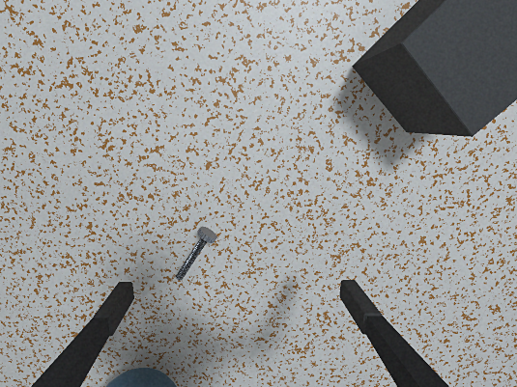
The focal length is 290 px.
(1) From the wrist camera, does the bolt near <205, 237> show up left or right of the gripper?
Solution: Confirmed: left.
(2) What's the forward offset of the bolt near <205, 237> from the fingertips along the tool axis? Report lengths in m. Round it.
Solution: Still 0.05 m.
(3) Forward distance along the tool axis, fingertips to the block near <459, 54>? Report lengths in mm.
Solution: 10 mm.
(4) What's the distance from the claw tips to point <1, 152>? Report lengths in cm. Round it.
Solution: Close to 19 cm.
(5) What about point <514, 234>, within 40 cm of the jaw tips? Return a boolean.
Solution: True
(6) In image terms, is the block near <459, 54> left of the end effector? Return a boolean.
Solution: False
